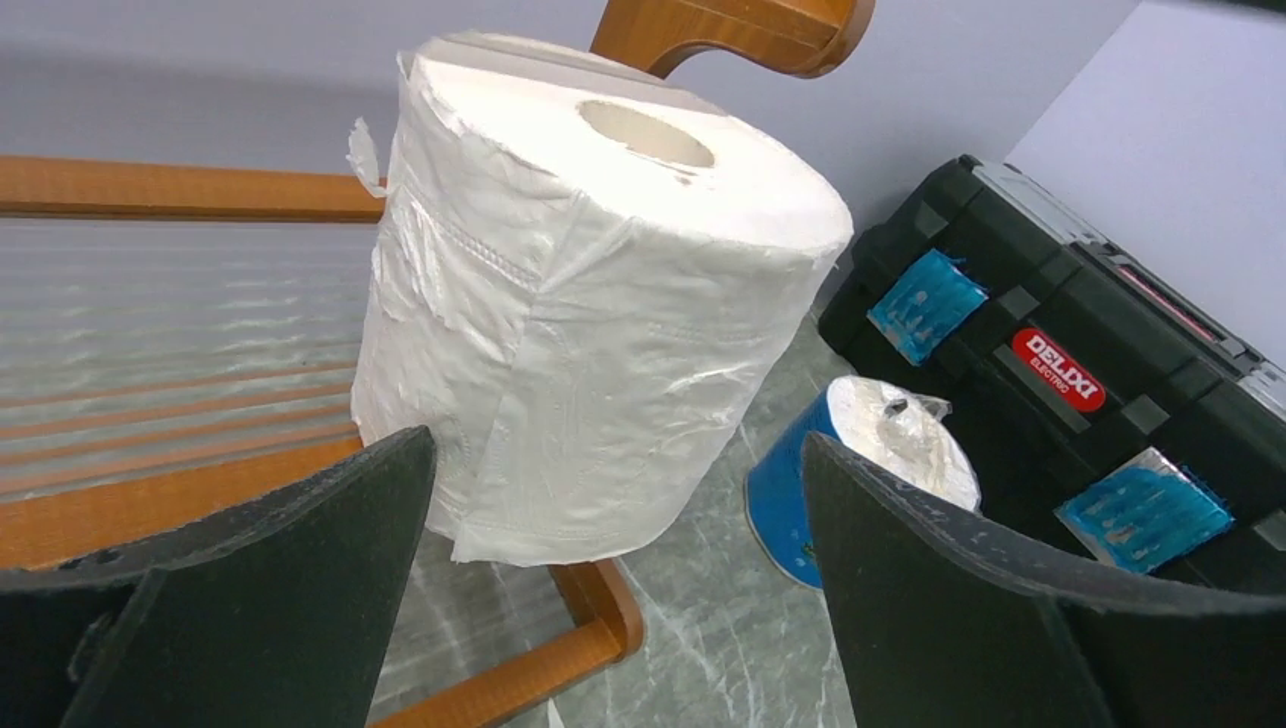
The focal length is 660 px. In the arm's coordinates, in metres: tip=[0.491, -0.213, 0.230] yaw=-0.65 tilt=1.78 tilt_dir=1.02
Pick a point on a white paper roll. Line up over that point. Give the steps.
White paper roll: at (613, 235)
Going straight down, the gripper lands at: (614, 444)
Gap right in the picture ≈ -0.020 m
Gap up in the picture ≈ -0.003 m
Picture right, in the arm's axes = (cos(yaw), sin(yaw)) = (cos(-0.65), sin(-0.65)) = (0.796, -0.605)
Picture up, in the arm's axes = (-sin(yaw), cos(yaw)) = (0.605, 0.796)
Move = gap right · picture right + gap up · picture up = -0.020 · (0.796, -0.605) + (-0.003) · (0.605, 0.796) = (-0.018, 0.010) m
Goal = tip + move = (0.491, -0.213) + (-0.018, 0.010) = (0.473, -0.203) m
Distance to move = √((-0.018)² + 0.010²) = 0.021 m
Already lined up (within 0.02 m)? 0.021 ≥ 0.02, so no
